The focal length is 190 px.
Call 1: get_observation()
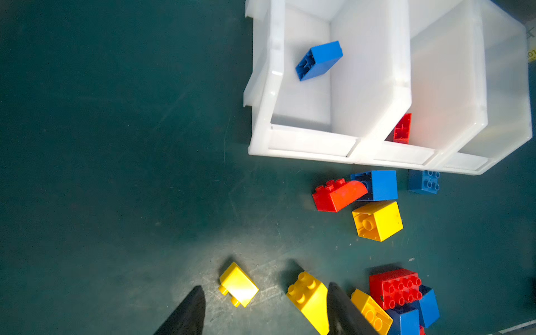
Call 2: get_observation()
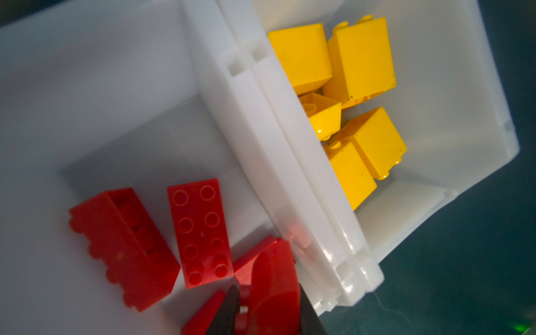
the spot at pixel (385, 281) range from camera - 188 mm.
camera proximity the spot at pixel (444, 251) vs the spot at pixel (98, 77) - The spot at pixel (98, 77).
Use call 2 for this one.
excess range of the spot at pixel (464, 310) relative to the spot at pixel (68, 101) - 142 mm.
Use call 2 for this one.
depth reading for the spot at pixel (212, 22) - 67 mm.
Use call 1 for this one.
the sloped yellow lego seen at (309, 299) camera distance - 177 mm.
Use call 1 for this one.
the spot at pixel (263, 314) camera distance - 191 mm.
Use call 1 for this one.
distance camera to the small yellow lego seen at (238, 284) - 168 mm.
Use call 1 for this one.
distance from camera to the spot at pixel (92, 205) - 148 mm.
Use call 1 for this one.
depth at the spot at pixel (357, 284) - 233 mm.
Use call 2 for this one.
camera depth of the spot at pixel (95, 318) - 86 mm.
